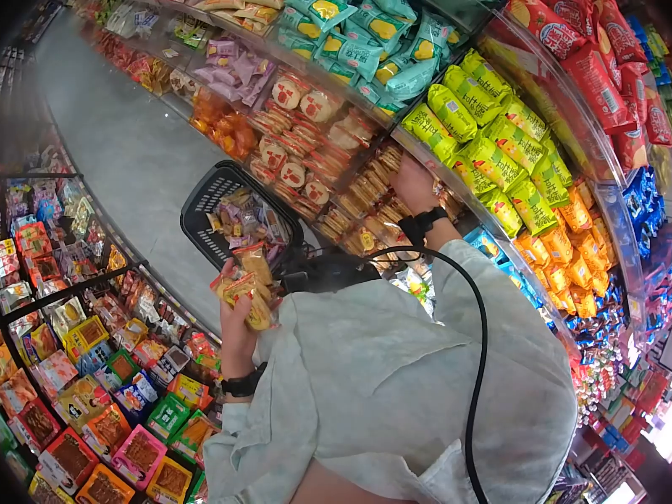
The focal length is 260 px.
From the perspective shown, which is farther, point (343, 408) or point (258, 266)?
point (258, 266)

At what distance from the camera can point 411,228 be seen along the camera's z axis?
1.629ft

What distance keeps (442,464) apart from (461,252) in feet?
1.110

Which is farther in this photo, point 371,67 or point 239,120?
point 239,120

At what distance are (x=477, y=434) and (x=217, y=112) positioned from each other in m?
0.968

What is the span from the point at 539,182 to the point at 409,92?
26.7 cm

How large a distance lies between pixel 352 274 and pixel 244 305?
0.747 feet

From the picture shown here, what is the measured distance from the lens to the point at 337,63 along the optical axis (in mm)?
350

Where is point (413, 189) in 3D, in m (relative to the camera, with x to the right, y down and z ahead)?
(0.150, -0.122, 0.475)

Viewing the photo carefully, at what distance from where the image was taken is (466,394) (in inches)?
7.28

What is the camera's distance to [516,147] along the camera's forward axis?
0.304 metres

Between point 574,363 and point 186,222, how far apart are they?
5.310ft

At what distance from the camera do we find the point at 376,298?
42.0 centimetres

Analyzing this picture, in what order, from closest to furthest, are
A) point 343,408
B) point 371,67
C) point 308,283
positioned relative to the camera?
point 343,408 → point 371,67 → point 308,283

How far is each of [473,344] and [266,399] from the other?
24.8cm

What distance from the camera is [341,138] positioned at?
54.9 centimetres

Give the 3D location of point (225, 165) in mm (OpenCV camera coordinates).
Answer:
(-462, -361, 962)

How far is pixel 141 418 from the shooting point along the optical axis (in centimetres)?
77.1

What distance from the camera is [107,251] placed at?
4.145 ft

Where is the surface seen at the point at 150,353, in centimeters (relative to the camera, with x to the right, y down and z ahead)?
(-101.3, 54.7, 105.2)

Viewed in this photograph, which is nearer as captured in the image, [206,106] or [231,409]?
[231,409]

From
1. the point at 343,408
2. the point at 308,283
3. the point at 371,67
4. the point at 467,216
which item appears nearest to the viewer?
the point at 343,408

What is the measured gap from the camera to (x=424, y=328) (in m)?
0.269
